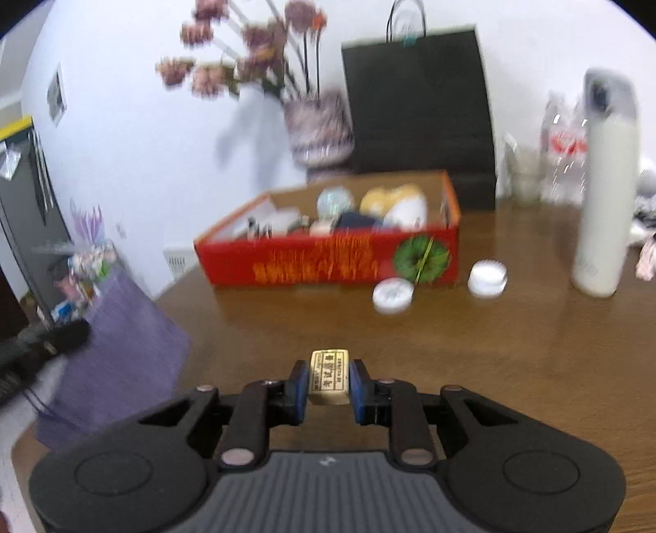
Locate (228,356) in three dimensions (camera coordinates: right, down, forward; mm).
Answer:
(-97, 60, 280)

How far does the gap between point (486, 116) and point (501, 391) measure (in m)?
0.409

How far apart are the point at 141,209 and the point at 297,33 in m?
1.067

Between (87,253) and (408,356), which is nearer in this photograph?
(408,356)

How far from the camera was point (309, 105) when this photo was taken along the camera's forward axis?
1.584 feet

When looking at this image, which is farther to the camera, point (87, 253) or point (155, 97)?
point (87, 253)

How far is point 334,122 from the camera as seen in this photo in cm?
50.9

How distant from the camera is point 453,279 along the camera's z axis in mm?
298

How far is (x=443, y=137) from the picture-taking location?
1.419 ft

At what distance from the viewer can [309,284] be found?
0.362 metres

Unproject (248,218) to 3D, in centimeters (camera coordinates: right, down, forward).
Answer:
(-13.3, -12.6, 48.4)

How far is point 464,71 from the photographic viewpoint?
34.4 centimetres

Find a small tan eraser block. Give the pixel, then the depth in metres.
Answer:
[329, 376], 0.133 metres

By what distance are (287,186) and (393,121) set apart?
37.2 cm

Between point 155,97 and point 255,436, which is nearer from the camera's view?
point 255,436

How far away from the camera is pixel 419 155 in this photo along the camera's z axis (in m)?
0.471

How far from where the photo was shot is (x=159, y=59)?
645mm

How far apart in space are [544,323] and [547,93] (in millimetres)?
475
